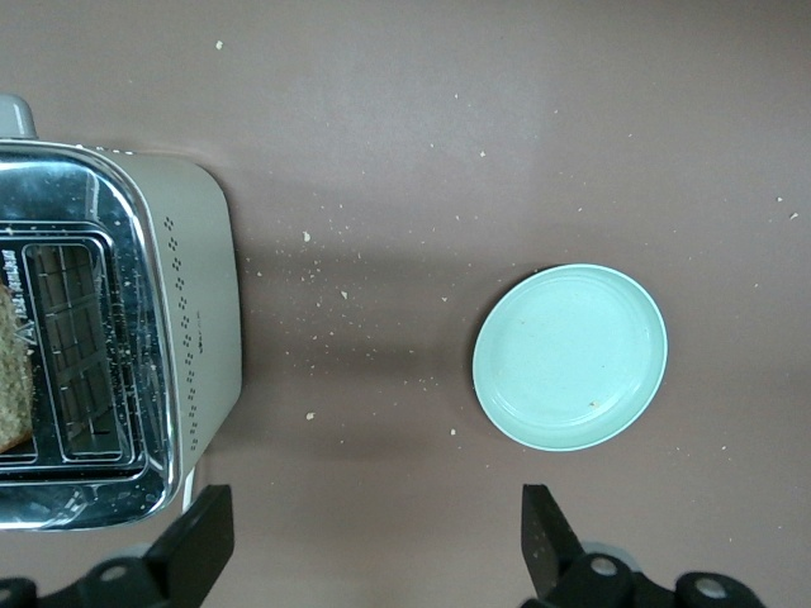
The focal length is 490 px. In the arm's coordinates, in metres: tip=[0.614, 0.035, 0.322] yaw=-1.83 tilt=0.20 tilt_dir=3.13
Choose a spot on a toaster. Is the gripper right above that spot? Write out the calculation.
Toaster: pixel (122, 348)
Going straight down, the gripper lands at: (382, 281)
Error right in the image ≈ -0.156 m
Error up in the image ≈ 0.004 m
Image right, in the arm's axes = (cos(yaw), sin(yaw)) = (cos(-1.83), sin(-1.83)) = (-0.256, -0.967)
Image up, in the arm's axes = (-sin(yaw), cos(yaw)) = (0.967, -0.256)
Move = error right × image right + error up × image up = -0.156 × (-0.256, -0.967) + 0.004 × (0.967, -0.256) = (0.044, 0.150) m
Target = tip + move = (0.614, 0.035) + (0.044, 0.150) = (0.658, 0.185) m
Length of the move = √(0.044² + 0.150²) = 0.156 m
Lined up (within 0.02 m)? 0.156 ≥ 0.02, so no
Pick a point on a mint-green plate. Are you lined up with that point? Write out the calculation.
Mint-green plate: pixel (570, 354)
Going straight down, the gripper lands at: (382, 281)
Error right in the image ≈ 0.193 m
Error up in the image ≈ -0.082 m
Image right, in the arm's axes = (cos(yaw), sin(yaw)) = (cos(-1.83), sin(-1.83)) = (-0.256, -0.967)
Image up, in the arm's axes = (-sin(yaw), cos(yaw)) = (0.967, -0.256)
Move = error right × image right + error up × image up = 0.193 × (-0.256, -0.967) + (-0.082) × (0.967, -0.256) = (-0.129, -0.166) m
Target = tip + move = (0.614, 0.035) + (-0.129, -0.166) = (0.485, -0.131) m
Length of the move = √((-0.129)² + (-0.166)²) = 0.210 m
Lined up (within 0.02 m)? 0.210 ≥ 0.02, so no
